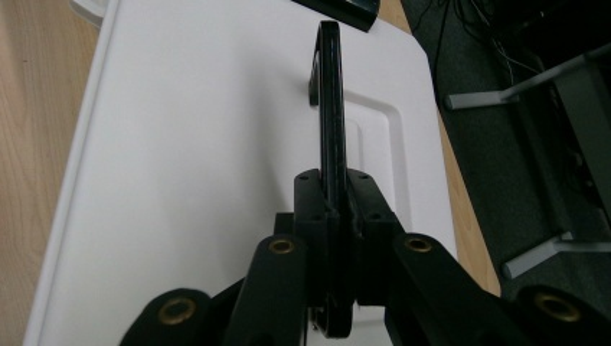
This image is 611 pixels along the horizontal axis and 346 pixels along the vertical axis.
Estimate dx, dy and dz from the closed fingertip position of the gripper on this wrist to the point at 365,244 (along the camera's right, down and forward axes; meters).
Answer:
(0.006, 0.012, -0.033)

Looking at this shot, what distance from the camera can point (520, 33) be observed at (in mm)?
1729

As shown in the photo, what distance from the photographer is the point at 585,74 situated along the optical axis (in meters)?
1.210

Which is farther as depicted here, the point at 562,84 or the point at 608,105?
the point at 562,84

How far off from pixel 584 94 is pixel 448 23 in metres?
0.651

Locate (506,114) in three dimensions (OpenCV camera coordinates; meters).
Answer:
(1.007, -0.290, 1.554)

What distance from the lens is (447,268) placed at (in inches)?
2.56

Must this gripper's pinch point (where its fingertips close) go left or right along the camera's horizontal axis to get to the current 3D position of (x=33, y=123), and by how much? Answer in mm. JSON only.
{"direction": "left", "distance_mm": 241}

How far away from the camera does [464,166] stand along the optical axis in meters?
1.365

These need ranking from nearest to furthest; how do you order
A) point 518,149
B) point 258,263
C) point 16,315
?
point 258,263 → point 16,315 → point 518,149

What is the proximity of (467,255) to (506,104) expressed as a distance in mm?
1460

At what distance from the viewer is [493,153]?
145.6cm

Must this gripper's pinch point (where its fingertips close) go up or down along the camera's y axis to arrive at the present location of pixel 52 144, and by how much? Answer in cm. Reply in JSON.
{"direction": "up", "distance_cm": 3.1}

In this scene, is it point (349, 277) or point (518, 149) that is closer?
point (349, 277)

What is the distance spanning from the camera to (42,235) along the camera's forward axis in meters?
0.254

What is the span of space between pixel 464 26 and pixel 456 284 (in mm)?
1859

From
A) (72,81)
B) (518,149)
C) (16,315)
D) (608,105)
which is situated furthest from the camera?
(518,149)

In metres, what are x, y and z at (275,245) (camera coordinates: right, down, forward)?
(-0.007, 0.017, 0.075)

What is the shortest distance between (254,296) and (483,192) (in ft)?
5.072

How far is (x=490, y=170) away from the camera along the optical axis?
1.427 metres

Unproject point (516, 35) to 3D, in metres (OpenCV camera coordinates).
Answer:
(1.174, -0.762, 1.724)

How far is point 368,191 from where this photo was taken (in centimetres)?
9.5

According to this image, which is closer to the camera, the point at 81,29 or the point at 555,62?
the point at 81,29

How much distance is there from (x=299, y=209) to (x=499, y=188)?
1.614 m

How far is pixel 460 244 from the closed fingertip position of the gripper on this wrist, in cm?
38.9

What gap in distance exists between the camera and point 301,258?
0.226ft

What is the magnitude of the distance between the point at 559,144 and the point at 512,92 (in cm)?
52.1
